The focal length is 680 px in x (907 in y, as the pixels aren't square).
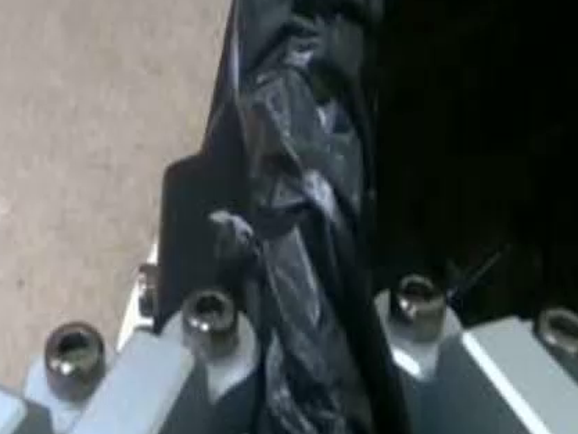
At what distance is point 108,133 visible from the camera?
51.1cm

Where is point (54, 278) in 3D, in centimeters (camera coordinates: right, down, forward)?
(-16.3, 3.3, 46.2)

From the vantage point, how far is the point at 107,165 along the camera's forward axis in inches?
19.69

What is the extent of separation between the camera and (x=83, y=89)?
0.52m

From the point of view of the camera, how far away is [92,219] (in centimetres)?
48.2

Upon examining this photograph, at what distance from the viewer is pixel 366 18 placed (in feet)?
0.37

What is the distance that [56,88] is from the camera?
0.52 m

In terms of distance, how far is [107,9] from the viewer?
556 mm

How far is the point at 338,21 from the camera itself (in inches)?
4.41

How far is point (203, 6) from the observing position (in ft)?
1.85

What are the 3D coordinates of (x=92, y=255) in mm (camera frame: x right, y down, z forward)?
(-139, 21, 472)
